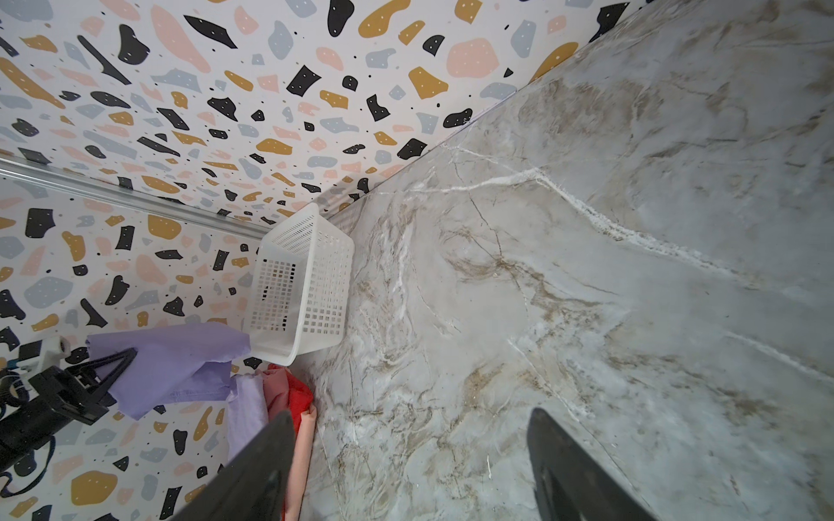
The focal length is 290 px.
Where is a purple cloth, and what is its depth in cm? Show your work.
Location: (180, 367)
Endpoints: (166, 327), (175, 402)
Size in pixels = √((175 - 166)² + (402 - 327)²) = 76 px
Real size ≈ 12.7 cm
Depth = focal length × real size / size in pixels = 290 × 12.7 / 76 = 48.5 cm
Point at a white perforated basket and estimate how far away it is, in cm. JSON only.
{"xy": [299, 331], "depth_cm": 44.8}
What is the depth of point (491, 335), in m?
0.318
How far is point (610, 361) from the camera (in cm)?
23.4
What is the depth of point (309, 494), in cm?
52.3
